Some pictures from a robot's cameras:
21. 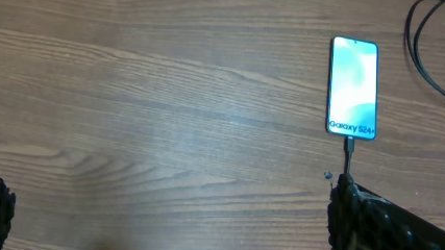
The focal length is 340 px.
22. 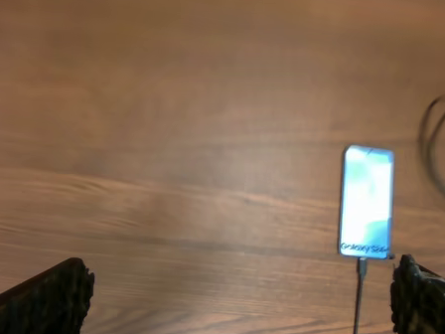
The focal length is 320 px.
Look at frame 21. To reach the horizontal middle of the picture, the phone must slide left.
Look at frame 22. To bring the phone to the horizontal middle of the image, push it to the left.
